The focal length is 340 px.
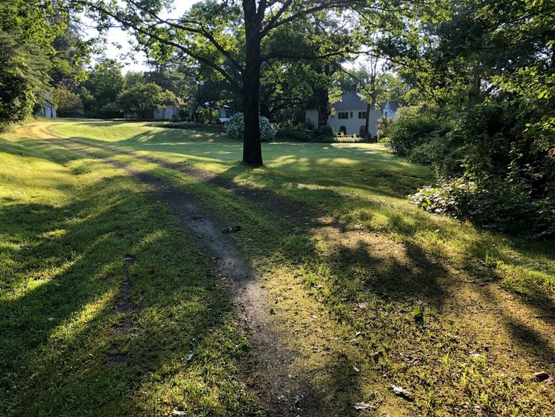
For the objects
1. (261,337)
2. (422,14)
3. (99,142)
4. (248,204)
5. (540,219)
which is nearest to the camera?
(261,337)

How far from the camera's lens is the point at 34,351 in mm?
3342

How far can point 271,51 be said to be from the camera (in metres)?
15.8

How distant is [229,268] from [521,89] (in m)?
7.07

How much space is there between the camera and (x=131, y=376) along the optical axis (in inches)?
118

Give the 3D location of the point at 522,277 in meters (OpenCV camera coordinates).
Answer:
(3.00, 0.85, 4.11)

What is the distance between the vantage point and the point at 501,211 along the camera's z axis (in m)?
6.38

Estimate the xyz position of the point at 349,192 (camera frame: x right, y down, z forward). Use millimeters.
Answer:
(2030, -449, 9430)

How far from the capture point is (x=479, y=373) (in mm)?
2879

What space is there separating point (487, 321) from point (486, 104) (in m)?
9.47

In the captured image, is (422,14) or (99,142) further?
(99,142)

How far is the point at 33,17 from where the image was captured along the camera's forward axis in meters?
12.2

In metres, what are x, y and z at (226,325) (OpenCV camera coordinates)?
(-0.56, 1.29, 3.70)

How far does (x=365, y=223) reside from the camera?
21.1 ft

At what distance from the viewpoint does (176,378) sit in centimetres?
298

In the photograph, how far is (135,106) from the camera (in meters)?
61.2

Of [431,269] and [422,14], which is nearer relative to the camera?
[431,269]

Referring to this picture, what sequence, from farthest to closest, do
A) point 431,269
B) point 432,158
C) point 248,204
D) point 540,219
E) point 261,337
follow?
point 432,158, point 248,204, point 540,219, point 431,269, point 261,337

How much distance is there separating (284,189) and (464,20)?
18.3 ft

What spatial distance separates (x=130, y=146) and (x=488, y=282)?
25752 millimetres

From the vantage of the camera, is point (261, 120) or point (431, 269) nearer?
point (431, 269)

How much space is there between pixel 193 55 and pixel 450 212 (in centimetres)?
1185

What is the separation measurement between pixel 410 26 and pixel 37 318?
1508cm
